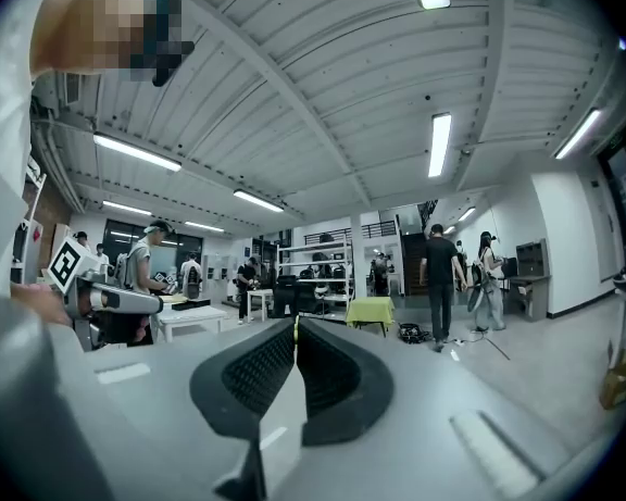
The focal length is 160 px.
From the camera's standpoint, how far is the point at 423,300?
14.073 ft

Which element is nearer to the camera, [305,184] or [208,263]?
[305,184]

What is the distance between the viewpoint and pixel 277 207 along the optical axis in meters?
3.684

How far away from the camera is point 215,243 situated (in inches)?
249.55

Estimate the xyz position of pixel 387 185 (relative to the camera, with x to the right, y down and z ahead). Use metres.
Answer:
(1.816, -1.543, 3.654)

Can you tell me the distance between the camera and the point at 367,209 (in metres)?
4.465

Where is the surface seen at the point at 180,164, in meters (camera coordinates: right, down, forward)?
(-1.955, -1.270, 1.823)

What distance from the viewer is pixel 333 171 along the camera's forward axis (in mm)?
3095

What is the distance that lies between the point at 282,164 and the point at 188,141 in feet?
5.474

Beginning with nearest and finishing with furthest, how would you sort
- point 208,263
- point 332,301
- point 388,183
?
1. point 388,183
2. point 332,301
3. point 208,263

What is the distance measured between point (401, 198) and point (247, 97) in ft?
13.535

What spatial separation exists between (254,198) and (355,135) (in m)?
2.203

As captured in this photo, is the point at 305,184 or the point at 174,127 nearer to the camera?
the point at 174,127

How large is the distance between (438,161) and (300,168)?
7.827ft

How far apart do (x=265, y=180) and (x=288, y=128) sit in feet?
4.857

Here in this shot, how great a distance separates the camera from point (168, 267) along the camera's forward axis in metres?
5.053

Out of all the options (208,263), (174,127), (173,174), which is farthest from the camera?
(208,263)

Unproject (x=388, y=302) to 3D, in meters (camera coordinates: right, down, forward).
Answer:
(1.416, 0.981, 2.927)

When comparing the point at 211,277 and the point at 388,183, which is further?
the point at 211,277

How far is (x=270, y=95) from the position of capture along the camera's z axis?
1.429 metres

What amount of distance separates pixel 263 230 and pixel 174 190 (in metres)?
3.372

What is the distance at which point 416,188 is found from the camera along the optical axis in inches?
148.94

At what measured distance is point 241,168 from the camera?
2788 millimetres
